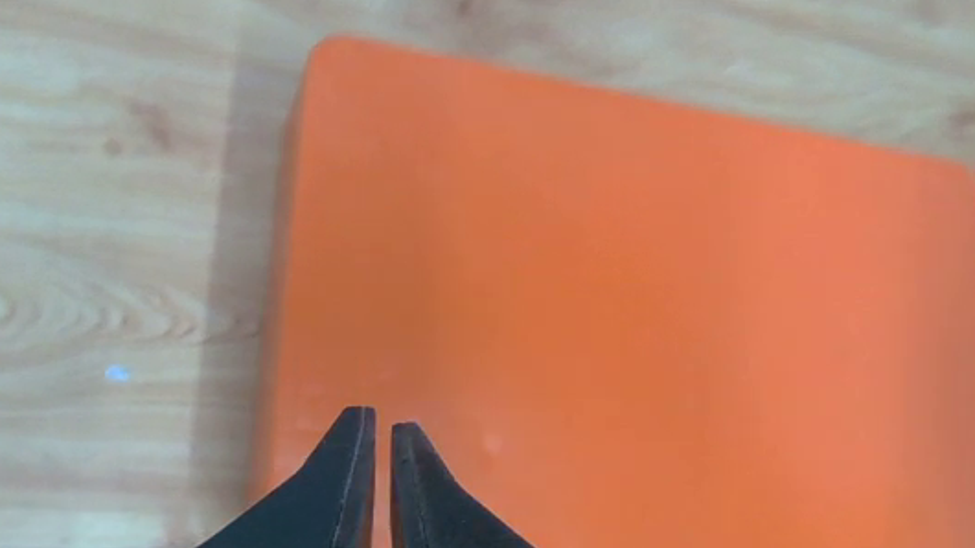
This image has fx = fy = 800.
### How far to go forward till I'm level with the orange box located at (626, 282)?
13.4 centimeters

### For alignment with the orange box, what lateral step should the arm take?
Right: 9.2 centimeters

